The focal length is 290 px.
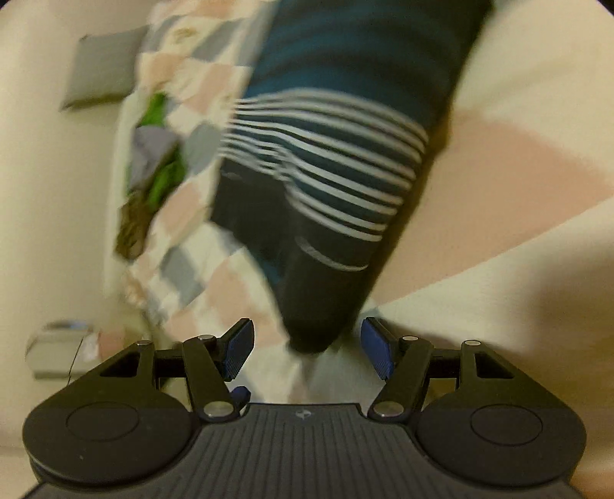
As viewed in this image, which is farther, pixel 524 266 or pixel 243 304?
pixel 243 304

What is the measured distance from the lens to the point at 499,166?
3.70 inches

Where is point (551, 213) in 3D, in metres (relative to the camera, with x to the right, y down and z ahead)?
(0.091, -0.018, 0.076)

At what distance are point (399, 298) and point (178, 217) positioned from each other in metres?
0.476

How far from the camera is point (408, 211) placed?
0.452ft

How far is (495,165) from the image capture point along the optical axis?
9.6cm

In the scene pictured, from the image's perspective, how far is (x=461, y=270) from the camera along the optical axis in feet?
0.369

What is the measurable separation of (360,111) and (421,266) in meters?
0.078

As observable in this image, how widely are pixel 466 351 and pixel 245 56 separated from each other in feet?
1.448

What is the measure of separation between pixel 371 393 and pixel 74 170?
4.542 feet

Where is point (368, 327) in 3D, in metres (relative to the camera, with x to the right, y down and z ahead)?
(0.027, 0.028, 0.120)

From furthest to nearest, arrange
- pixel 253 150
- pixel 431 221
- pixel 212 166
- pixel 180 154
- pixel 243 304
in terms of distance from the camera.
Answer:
pixel 180 154 → pixel 212 166 → pixel 243 304 → pixel 253 150 → pixel 431 221

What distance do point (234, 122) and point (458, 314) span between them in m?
0.250

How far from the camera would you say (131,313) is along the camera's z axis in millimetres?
1054

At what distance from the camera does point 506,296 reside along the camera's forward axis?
0.306 feet

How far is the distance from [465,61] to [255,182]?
0.179 meters

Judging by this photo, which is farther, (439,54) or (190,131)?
(190,131)

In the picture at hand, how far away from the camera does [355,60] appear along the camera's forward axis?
10.7 centimetres

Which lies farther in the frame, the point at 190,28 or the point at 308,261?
the point at 190,28

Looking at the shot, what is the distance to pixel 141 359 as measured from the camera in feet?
0.240

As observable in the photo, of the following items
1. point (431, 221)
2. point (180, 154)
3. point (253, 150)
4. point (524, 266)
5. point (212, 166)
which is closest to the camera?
point (524, 266)

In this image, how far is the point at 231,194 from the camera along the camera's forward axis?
0.872 ft

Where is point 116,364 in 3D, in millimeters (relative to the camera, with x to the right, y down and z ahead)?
(-59, 31, 70)
